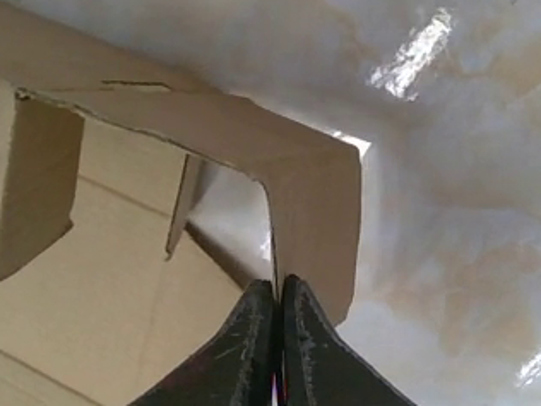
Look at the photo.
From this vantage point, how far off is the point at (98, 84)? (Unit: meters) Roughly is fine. Approx. 0.17 m.
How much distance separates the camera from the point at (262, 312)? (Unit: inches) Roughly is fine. Approx. 5 in.
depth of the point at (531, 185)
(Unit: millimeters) Approx. 200 mm.
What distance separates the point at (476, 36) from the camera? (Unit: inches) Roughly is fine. Approx. 8 in.
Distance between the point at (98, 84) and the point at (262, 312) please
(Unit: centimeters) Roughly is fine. Approx. 9 cm.
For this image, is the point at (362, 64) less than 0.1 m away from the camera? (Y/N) N.
